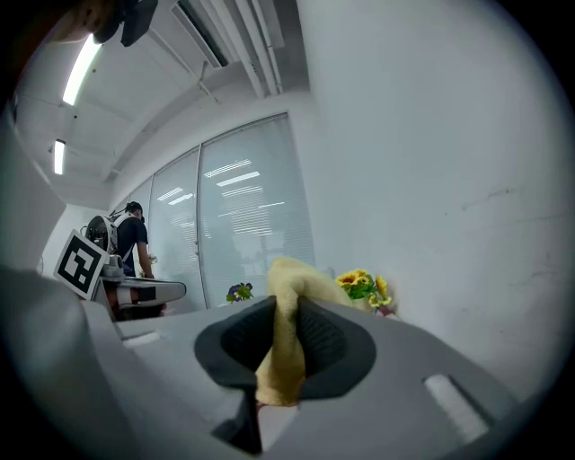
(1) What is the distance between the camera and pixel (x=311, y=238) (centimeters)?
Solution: 100.0 cm
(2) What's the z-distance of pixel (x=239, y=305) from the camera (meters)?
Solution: 0.082 m
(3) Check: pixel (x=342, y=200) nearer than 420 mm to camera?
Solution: No
